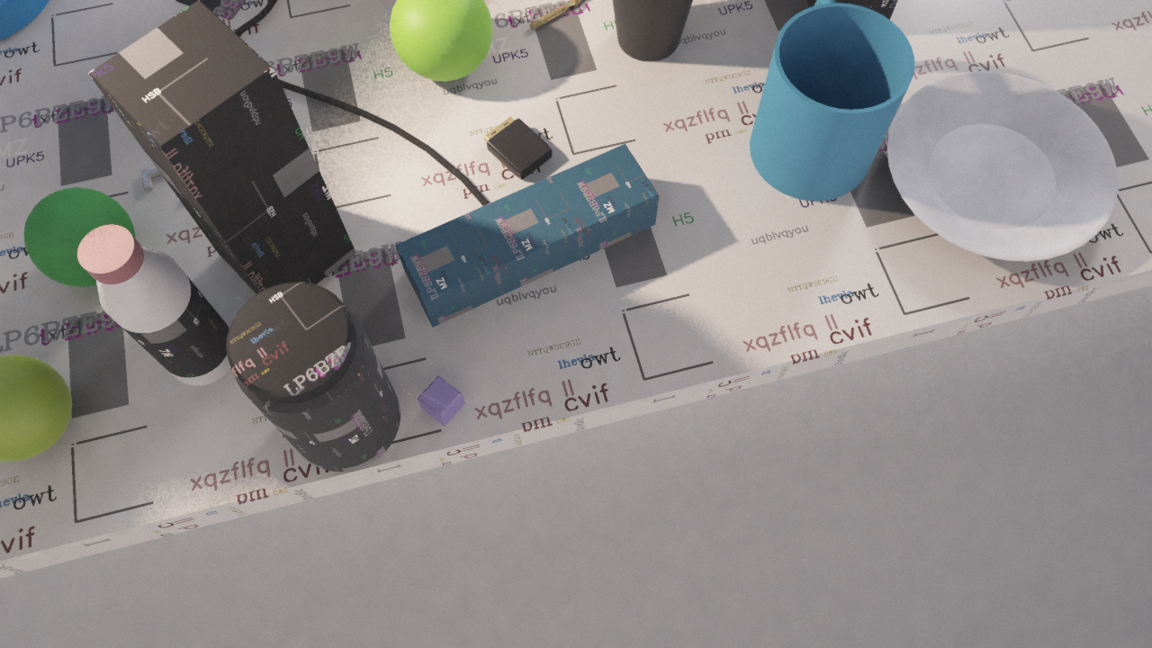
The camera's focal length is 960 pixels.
[request] If I'm looking through this camera, how far away is the box @ (528, 234), in inches? Leave out the unit.
[reply] 25.1
[request] Estimate how far from the lens the ball @ (67, 229) is. Give it in inches. Leave out the unit.
[reply] 24.2
[request] Which is closer: the spot at pixel (810, 199), the spot at pixel (732, 458)?
[reply] spot at pixel (810, 199)
[request] nearer the camera? the spot at pixel (1075, 161) or the spot at pixel (1034, 323)
[reply] spot at pixel (1075, 161)
[request] Estimate the distance from the camera to the plate @ (1003, 166). Give it in inches. Leave out the unit.
[reply] 27.5
[request] How far away does the spot at pixel (876, 258) sit from the point where this was shot, in inches? Leave out the unit.
[reply] 26.5
[request] The box @ (528, 234) to the plate @ (1003, 166), how far, in inches? Leave out the unit.
[reply] 13.9
